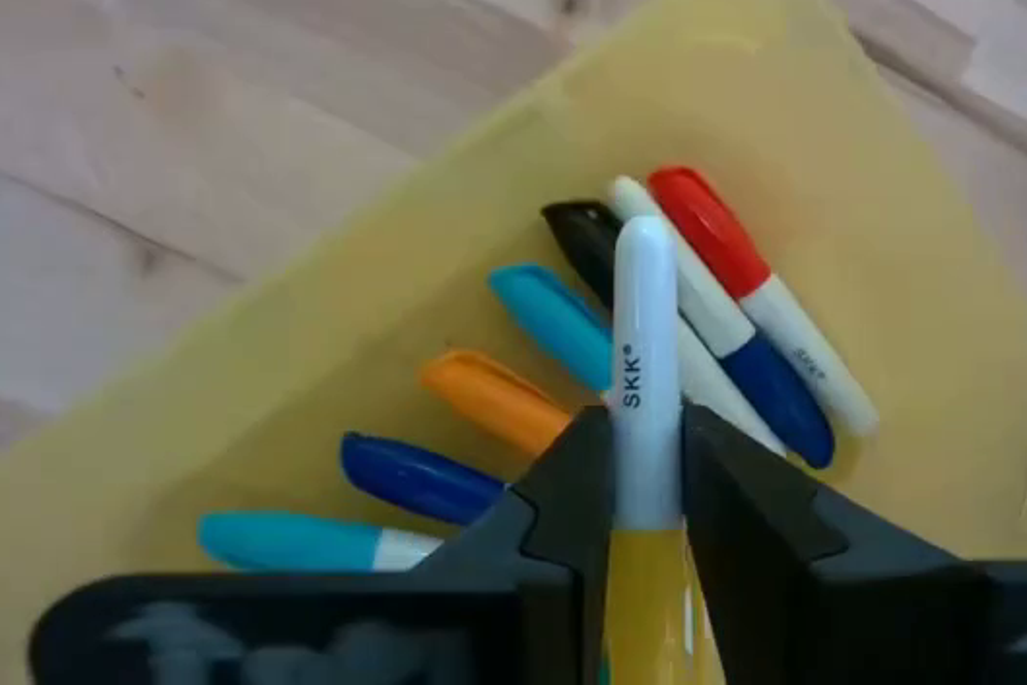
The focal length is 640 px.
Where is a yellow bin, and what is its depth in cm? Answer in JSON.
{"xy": [727, 86], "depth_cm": 17.2}
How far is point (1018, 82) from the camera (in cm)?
18.6
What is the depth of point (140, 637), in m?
0.036
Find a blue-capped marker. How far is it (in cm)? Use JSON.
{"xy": [412, 478], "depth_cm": 14.5}
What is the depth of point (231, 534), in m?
0.139
